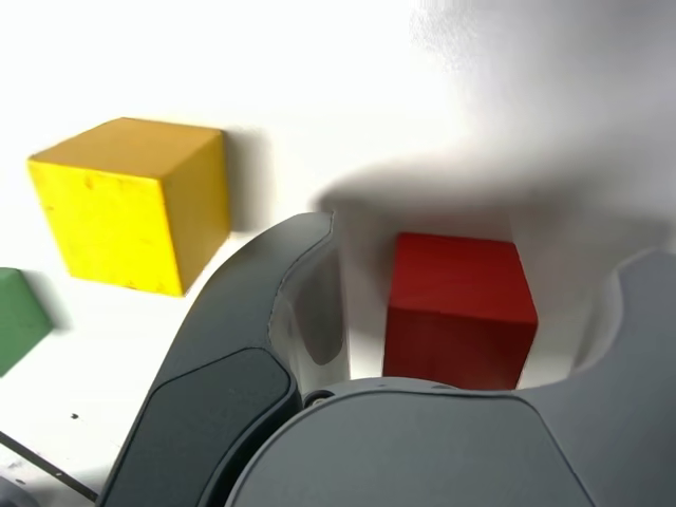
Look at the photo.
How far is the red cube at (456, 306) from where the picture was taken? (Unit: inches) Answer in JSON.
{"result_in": 4.5}

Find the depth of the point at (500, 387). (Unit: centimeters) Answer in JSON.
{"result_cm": 12.1}

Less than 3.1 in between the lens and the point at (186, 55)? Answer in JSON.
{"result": false}

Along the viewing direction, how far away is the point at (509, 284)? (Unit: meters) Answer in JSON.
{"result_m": 0.121}

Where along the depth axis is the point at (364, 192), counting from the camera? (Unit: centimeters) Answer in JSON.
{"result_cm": 14.0}

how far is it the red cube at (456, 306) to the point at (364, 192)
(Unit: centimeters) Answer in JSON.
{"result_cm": 5.0}

